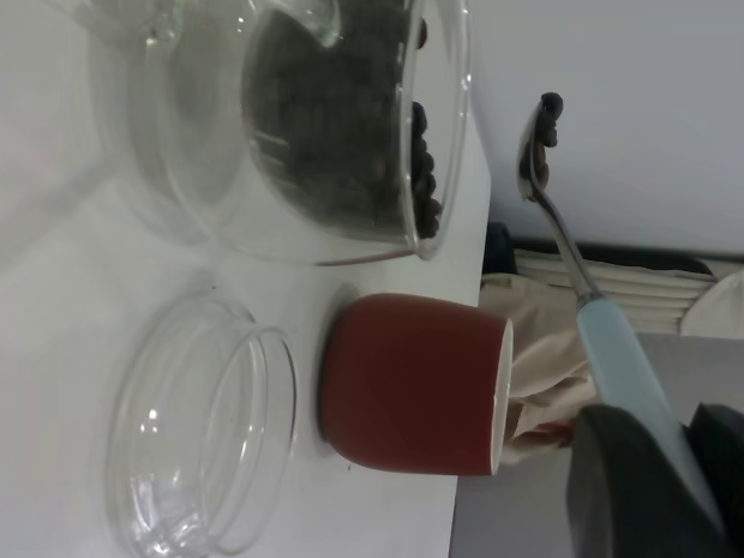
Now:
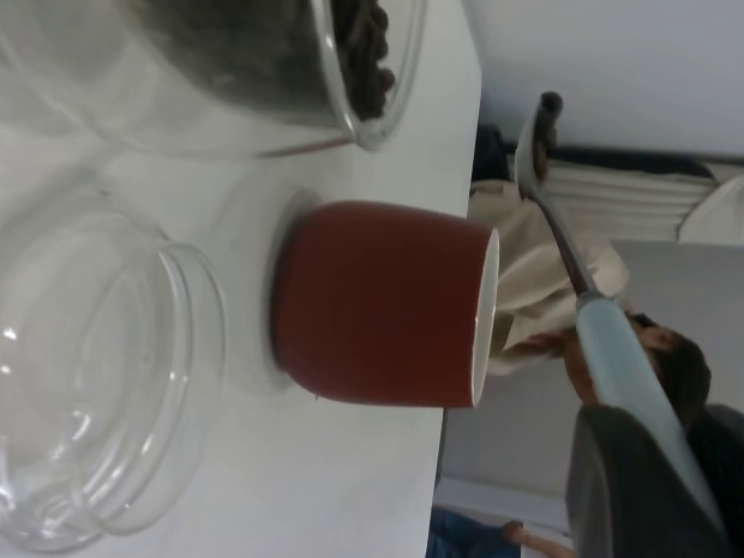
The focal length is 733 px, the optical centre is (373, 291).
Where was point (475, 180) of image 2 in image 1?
[485, 273]
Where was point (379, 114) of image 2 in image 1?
[433, 235]
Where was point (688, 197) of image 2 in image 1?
[688, 292]
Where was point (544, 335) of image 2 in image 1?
[552, 424]
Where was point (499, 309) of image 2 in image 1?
[509, 396]
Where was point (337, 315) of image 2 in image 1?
[377, 389]
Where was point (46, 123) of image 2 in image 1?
[186, 239]
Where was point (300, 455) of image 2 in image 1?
[336, 519]
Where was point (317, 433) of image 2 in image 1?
[349, 500]
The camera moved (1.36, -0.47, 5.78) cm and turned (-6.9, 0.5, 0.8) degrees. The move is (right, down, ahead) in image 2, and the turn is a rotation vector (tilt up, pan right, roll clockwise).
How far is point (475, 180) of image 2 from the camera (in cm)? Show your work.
Match in image 1: (485, 273)
Lens distortion: small
Corrected for the turn = (485, 273) rotated by (6.9, -0.5, -0.8) degrees = (479, 183)
Disparity in x = 479 − 475 = 4 px, too small to triangulate
Estimated depth ≈ 112.0 cm
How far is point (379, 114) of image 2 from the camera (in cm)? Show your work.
Match in image 1: (433, 235)
Lens distortion: small
Corrected for the turn = (433, 235) rotated by (6.9, -0.5, -0.8) degrees = (426, 144)
Disparity in x = 426 − 379 = 47 px
Pixels from centre = 426 − 373 = 53 px
Depth = (focal length × move right − pixels from centre × move ahead) / disparity = (733 × 1.36 − 53 × 5.78) / 47 = (996.88 − 306.34) / 47 = 690.54 / 47 = 14.7 cm
